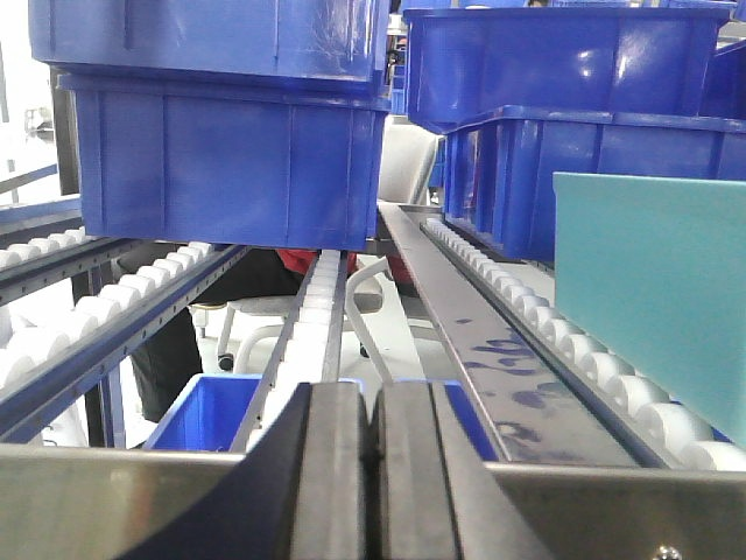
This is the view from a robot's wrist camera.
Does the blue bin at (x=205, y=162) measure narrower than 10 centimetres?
No.

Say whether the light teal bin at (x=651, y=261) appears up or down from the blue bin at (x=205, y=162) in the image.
down

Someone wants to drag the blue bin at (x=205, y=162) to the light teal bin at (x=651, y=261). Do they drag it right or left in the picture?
right

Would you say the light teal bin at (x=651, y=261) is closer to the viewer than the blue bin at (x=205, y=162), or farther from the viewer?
closer

